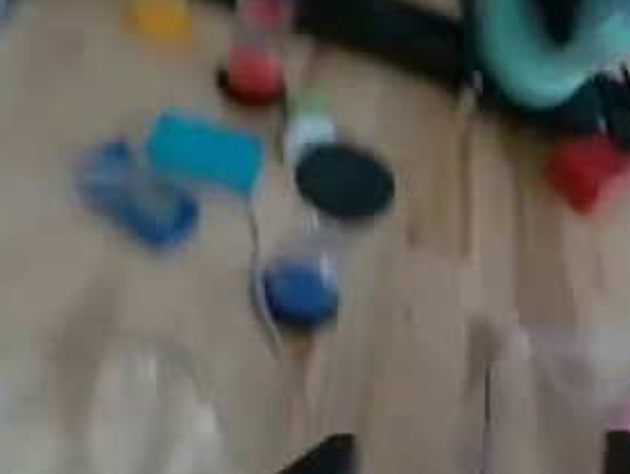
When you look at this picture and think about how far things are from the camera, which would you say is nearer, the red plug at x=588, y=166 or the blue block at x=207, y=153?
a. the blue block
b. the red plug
a.
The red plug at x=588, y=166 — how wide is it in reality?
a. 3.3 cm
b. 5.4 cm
b.
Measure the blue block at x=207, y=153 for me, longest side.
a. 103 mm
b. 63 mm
b.
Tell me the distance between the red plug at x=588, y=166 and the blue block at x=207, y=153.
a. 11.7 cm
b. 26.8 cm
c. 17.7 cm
b.
